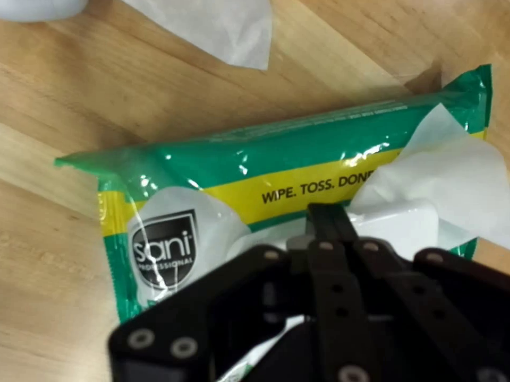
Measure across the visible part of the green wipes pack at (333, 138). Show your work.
Real size ≈ 22.9 cm
Opposite edges: (103, 234), (490, 73)
Size in pixels = √((490 - 103)² + (234 - 73)²) = 419 px
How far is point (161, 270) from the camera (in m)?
0.17
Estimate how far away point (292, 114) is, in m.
0.23
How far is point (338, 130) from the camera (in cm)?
19.0
